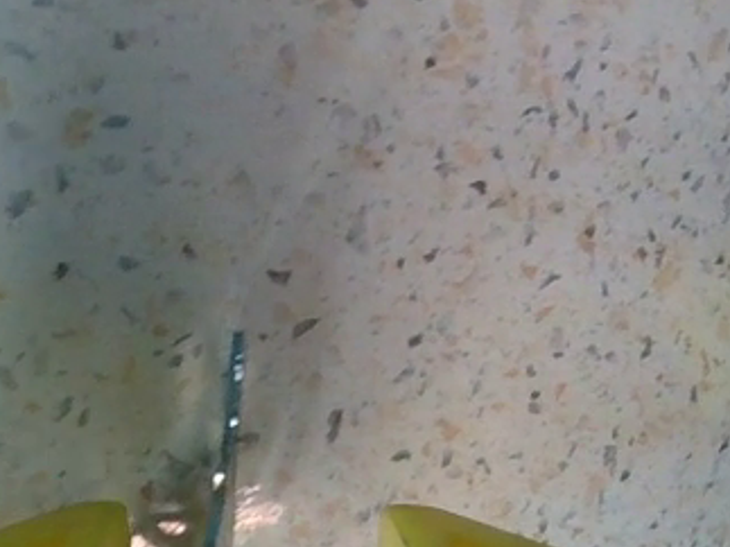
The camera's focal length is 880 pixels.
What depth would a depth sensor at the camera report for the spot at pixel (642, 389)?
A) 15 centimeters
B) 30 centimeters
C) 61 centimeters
A)
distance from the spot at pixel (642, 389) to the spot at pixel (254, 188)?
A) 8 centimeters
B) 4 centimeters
A)
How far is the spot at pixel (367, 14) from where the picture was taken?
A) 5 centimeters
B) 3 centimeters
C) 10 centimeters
C)
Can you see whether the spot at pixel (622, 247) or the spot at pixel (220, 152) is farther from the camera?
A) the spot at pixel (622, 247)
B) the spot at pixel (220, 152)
A)
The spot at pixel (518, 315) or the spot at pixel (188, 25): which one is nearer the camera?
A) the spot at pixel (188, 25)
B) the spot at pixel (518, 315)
A)
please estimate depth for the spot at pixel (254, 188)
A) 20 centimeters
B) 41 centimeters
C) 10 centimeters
C)
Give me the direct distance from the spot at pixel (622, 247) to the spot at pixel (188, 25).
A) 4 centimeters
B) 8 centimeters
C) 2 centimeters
B)
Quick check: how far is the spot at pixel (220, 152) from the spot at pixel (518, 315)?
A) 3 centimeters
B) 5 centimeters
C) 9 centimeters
B)
